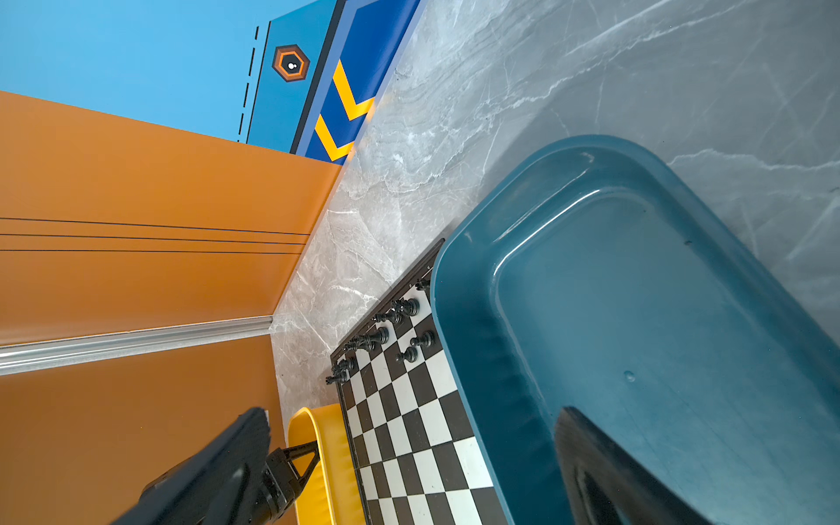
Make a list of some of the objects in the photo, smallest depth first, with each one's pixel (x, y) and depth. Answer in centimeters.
- teal plastic tray: [592, 279], 20.0 cm
- black chess piece: [410, 307], 31.5 cm
- black and white chessboard: [414, 447], 32.1 cm
- black chess piece: [381, 336], 36.2 cm
- black chess piece: [349, 364], 43.1 cm

